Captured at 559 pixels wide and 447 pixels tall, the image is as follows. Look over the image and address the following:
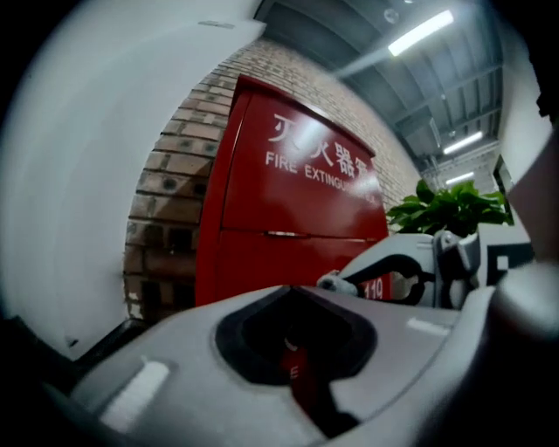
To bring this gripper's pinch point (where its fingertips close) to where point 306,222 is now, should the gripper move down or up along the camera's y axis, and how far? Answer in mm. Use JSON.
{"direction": "up", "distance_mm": 53}

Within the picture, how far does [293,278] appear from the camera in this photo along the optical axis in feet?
0.411

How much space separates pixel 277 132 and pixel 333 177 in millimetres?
102

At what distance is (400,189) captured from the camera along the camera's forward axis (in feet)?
3.255

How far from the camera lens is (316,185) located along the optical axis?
165 millimetres

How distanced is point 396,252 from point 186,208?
1.193ft

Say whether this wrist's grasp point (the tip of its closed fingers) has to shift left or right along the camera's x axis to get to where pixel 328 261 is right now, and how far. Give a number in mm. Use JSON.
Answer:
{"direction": "right", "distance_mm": 45}

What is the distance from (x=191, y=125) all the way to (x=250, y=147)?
337 mm

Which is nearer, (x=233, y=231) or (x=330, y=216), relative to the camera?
(x=233, y=231)

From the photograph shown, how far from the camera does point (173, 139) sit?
9.99 inches

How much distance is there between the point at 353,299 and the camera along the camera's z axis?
0.069 m

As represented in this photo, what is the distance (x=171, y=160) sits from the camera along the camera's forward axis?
0.248 m

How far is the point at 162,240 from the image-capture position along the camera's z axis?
8.58 inches

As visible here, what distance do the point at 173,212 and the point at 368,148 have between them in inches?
19.16

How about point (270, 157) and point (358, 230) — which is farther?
point (358, 230)

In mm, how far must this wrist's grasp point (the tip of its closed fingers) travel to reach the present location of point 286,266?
18

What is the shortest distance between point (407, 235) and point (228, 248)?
167 mm

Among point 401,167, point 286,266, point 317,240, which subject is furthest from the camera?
point 401,167

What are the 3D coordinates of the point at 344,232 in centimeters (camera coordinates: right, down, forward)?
(8.3, 1.5, 17.3)

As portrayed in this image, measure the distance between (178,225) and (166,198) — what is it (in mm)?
70

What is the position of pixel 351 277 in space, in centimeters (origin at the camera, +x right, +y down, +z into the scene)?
(6.8, 5.6, 12.0)

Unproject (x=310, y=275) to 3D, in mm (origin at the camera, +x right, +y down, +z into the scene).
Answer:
(28, 58, 135)

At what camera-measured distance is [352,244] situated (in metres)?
0.179

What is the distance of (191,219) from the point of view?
25.6 cm

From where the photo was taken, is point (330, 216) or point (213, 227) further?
point (330, 216)

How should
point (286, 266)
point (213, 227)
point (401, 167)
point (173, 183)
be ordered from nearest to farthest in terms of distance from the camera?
point (213, 227) < point (286, 266) < point (173, 183) < point (401, 167)

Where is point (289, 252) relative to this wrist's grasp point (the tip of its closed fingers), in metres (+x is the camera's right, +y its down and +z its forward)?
(-0.003, -0.023, 0.019)
